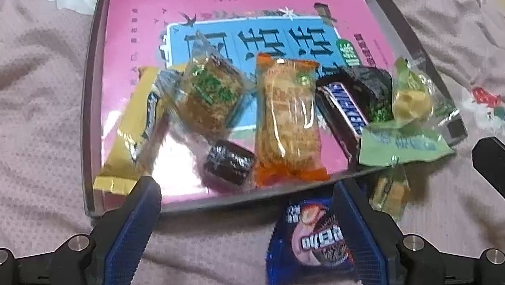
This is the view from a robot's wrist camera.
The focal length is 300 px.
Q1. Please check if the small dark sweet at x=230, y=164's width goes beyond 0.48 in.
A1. Yes

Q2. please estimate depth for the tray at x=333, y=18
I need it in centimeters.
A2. About 30.8 cm

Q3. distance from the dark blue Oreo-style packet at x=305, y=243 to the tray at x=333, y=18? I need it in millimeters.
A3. About 233 mm

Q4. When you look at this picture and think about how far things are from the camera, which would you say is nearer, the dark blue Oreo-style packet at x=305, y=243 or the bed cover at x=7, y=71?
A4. The dark blue Oreo-style packet

